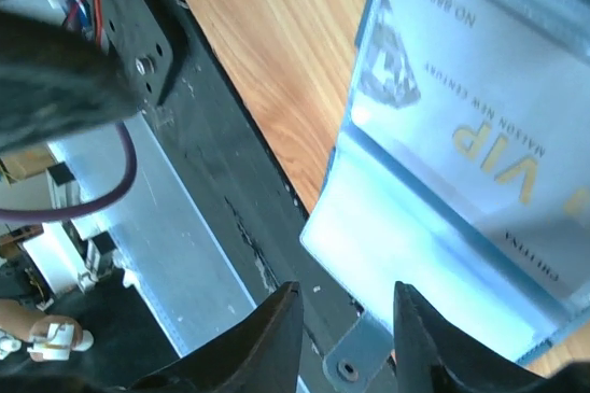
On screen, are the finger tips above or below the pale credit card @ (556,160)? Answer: below
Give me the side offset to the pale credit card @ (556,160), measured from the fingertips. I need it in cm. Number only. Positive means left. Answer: -5.5
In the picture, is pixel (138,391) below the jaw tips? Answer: yes
